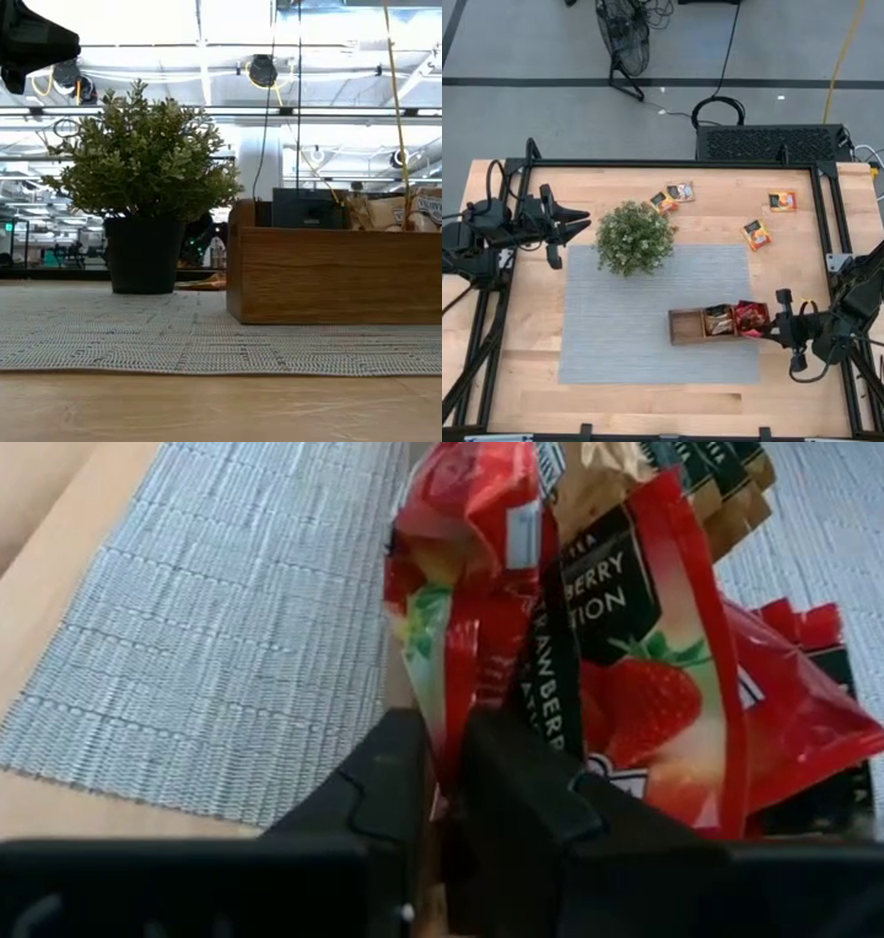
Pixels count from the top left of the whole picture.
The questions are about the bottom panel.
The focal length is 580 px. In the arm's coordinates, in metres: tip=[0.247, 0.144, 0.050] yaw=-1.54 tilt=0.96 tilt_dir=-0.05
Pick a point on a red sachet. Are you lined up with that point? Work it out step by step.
Red sachet: pixel (464, 533)
Where the gripper would land, going straight down: (442, 720)
Offset right in the image ≈ 0.000 m
Offset up in the image ≈ 0.023 m
Image right, in the arm's axes = (cos(yaw), sin(yaw)) = (cos(-1.54), sin(-1.54)) = (0.031, -1.000)
Image up, in the arm's axes = (-sin(yaw), cos(yaw)) = (1.000, 0.031)
Move = offset right × image right + offset up × image up = 0.000 × (0.031, -1.000) + 0.023 × (1.000, 0.031) = (0.023, 0.001) m
Target = tip + move = (0.247, 0.144) + (0.023, 0.001) = (0.270, 0.145) m
Length of the move = √(0.023² + 0.001²) = 0.023 m
Lined up (within 0.02 m)? 0.023 ≥ 0.02, so no
